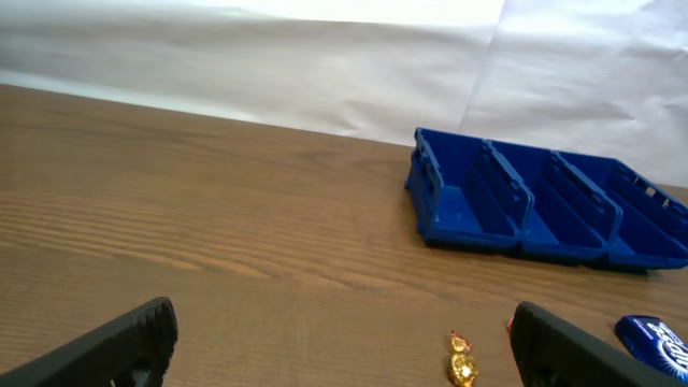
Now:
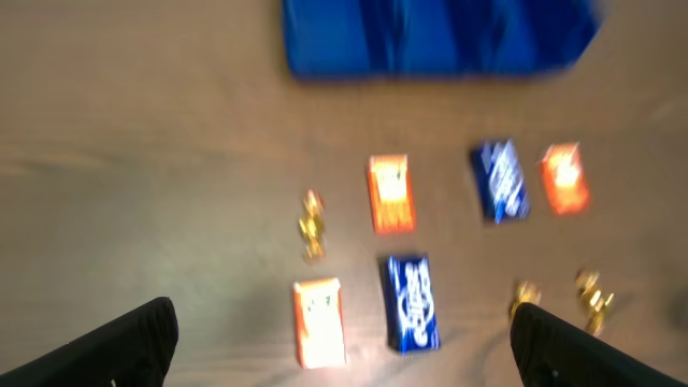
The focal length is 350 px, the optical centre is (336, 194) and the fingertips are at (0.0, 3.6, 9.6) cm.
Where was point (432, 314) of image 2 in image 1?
out of view
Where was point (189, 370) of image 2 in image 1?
out of view
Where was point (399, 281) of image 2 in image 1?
out of view
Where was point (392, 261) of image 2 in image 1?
out of view
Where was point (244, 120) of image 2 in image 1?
[383, 264]
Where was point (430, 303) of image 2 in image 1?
out of view
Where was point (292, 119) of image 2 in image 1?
[426, 270]
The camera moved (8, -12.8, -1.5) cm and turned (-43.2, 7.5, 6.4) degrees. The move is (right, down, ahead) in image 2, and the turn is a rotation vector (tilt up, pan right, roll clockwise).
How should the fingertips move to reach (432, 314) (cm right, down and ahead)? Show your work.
Match in image 1: out of view, so can't triangulate
Depth ≈ 29.9 cm
Right of the camera = (x − centre x) × depth / focal length = (432 − 336) × 29.9 / 350 = 8.2 cm
Down from the camera = (y − centre y) × depth / focal length = (314 − 194) × 29.9 / 350 = 10.3 cm
Offset = (right, down, depth) − fingertips = (8.2, 10.3, 29.9) − (0.0, 3.6, 9.6) = (8.2, 6.7, 20.3) cm
Between the fingers? no
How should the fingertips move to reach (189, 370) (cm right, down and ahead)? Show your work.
Match in image 1: out of view, so can't triangulate
Depth ≈ 26.7 cm
Right of the camera ≈ -11.3 cm
Down from the camera ≈ 13.6 cm
Offset = (right, down, depth) − fingertips = (-11.3, 13.6, 26.7) − (0.0, 3.6, 9.6) = (-11.3, 10.0, 17.1) cm
Between the fingers? no
